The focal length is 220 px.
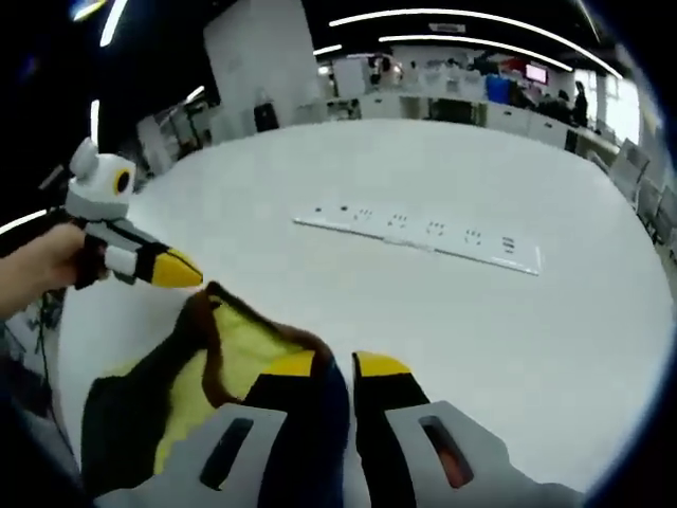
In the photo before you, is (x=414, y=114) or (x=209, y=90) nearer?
(x=414, y=114)

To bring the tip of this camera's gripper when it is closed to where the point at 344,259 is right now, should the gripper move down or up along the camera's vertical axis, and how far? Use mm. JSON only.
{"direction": "up", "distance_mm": 50}

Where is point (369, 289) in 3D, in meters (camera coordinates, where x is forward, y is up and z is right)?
(0.188, -0.030, 0.030)

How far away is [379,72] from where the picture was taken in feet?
10.239

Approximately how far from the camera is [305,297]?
0.195 m

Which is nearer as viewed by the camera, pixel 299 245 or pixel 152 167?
pixel 299 245

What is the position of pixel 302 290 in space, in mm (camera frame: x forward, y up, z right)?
(202, -33, -30)

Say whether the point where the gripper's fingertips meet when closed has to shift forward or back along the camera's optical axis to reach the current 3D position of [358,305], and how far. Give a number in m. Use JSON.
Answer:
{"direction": "forward", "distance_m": 0.051}

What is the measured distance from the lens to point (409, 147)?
0.422m

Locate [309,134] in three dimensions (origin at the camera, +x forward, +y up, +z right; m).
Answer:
(0.670, 0.396, -0.084)

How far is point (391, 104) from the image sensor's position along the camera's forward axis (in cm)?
163.6

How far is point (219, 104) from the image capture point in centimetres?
236.6

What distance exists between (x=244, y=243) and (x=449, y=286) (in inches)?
9.53

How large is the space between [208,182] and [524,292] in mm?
709

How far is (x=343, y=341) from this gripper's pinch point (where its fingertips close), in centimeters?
3.2

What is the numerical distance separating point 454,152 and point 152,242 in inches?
20.01

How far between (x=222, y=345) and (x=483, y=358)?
20.1cm

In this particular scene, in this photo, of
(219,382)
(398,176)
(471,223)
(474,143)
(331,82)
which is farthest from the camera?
(331,82)

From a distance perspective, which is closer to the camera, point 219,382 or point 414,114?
point 219,382

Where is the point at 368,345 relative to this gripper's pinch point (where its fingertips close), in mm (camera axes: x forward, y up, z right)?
(23, -10, 13)

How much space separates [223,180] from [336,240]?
44.0 cm

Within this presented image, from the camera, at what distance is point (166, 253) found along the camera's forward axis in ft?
0.553

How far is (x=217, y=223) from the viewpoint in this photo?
34.1cm

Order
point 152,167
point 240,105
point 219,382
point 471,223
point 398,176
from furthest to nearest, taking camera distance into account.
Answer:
point 152,167 → point 240,105 → point 398,176 → point 471,223 → point 219,382

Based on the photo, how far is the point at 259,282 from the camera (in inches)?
8.69

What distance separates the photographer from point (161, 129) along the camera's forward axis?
11.573 ft

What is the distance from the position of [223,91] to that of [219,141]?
79.5 cm
